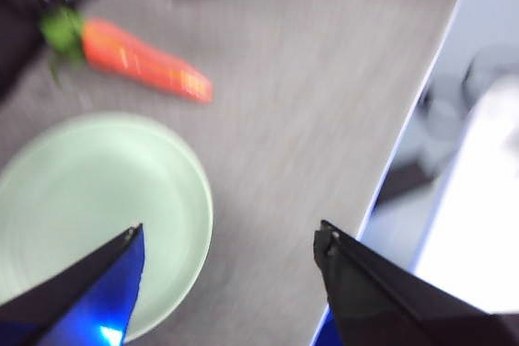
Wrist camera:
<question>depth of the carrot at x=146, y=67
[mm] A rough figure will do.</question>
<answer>417 mm</answer>
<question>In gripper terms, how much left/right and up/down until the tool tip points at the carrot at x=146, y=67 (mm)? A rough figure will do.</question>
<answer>84 mm left, 4 mm up</answer>
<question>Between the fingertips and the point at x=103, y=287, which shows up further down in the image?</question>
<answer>the point at x=103, y=287</answer>
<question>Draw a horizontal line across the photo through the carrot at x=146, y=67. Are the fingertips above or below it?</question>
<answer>below</answer>
